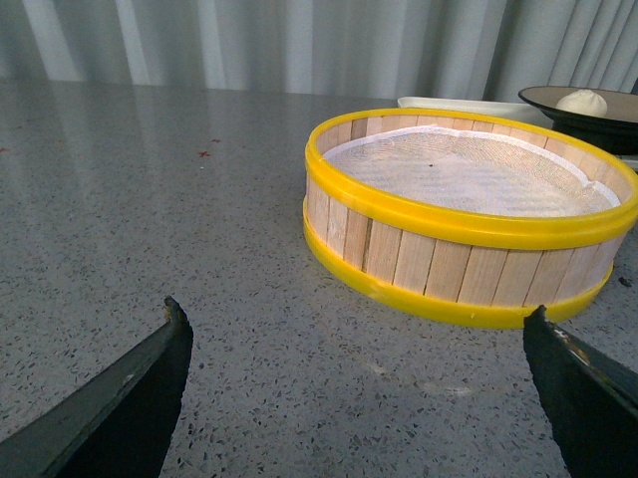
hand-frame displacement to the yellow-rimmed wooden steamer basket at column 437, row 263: 5.2 cm right; 4.0 cm down; 9.3 cm forward
